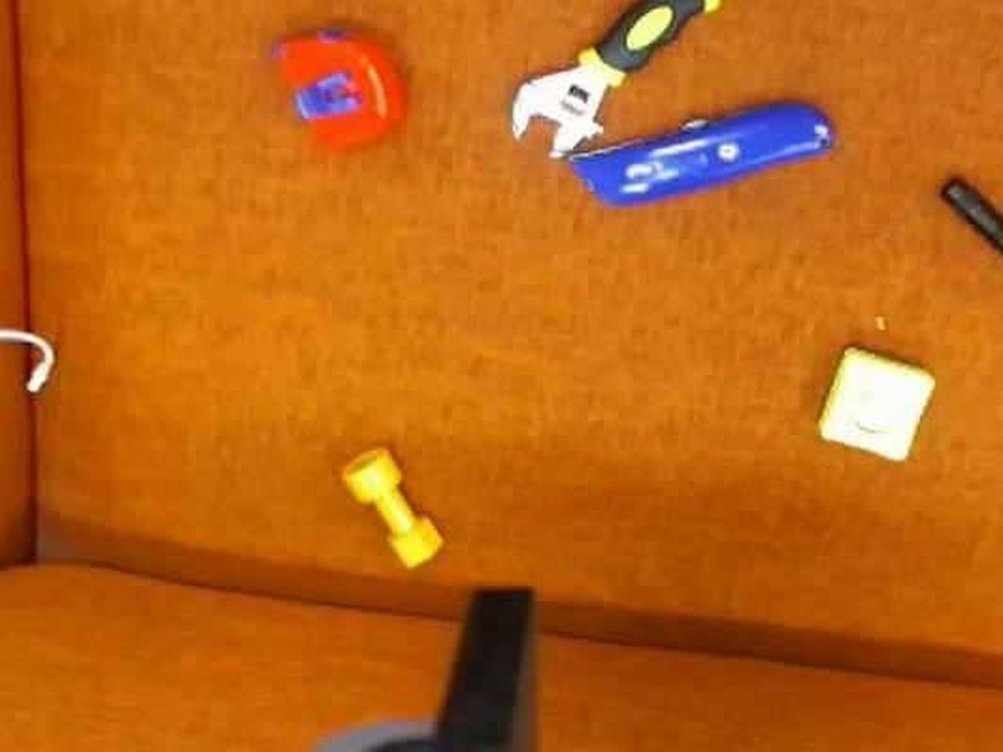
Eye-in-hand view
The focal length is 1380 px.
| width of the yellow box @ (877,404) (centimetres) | 5.7 |
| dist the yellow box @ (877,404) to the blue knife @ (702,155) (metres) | 0.173 |
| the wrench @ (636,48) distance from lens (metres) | 0.737 |
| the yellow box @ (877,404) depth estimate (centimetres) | 79.5 |
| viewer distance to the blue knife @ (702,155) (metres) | 0.749 |
